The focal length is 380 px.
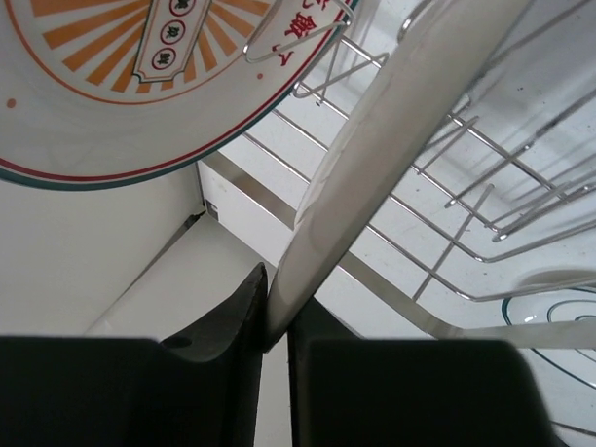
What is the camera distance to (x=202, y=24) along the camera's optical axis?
17.5cm

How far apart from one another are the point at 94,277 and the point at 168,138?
1.972 feet

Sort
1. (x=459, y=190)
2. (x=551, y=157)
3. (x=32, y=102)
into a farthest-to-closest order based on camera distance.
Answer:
(x=459, y=190) → (x=551, y=157) → (x=32, y=102)

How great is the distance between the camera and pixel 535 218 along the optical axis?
271 millimetres

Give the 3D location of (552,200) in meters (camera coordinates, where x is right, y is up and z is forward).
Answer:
(0.170, 0.016, 0.253)

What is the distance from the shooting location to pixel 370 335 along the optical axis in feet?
2.872

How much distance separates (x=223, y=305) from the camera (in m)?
0.097

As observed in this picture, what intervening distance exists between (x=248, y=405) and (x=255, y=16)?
0.181m

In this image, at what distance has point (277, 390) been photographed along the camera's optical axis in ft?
3.046

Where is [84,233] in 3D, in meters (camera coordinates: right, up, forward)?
(-0.323, -0.015, 0.568)

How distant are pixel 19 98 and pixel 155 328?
866 mm

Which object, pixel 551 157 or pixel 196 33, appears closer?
pixel 196 33

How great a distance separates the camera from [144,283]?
936 millimetres

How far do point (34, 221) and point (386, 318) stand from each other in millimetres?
564

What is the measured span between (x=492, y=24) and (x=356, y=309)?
739 millimetres

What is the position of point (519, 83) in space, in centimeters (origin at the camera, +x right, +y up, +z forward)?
(12.0, 7.6, 20.6)

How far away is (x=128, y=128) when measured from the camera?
192 mm

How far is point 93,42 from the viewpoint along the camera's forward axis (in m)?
0.147

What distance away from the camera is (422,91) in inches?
3.10

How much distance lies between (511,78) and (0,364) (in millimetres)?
242

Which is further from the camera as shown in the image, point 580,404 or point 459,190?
point 580,404

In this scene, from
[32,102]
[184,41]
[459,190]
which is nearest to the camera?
[32,102]
